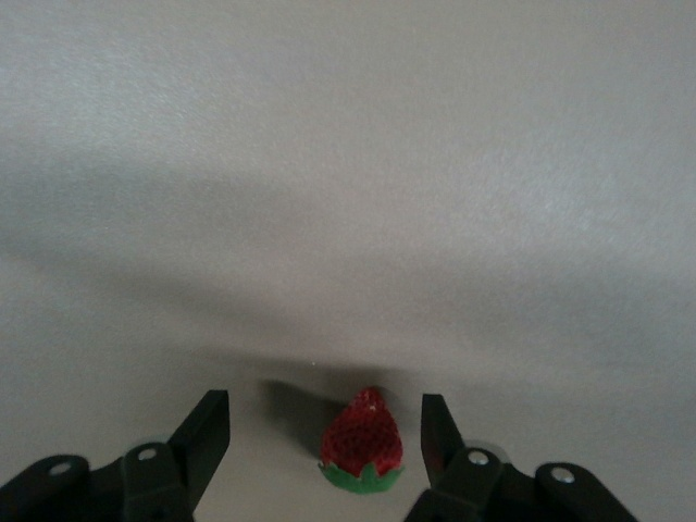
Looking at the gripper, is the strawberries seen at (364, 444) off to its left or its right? right
